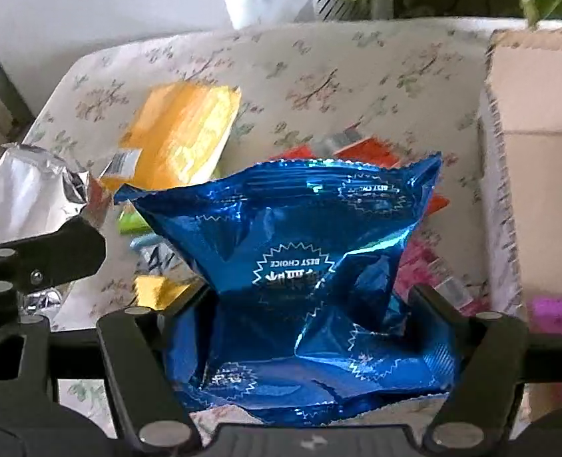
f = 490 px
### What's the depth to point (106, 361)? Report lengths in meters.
0.078 meters.

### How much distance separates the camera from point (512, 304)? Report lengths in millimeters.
193 millimeters.

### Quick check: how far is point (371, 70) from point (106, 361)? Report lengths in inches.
13.7 inches.

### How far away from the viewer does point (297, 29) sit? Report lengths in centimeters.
42.6 centimeters.

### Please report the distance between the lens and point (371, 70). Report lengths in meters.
0.378 meters.

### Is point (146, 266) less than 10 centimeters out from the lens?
No.

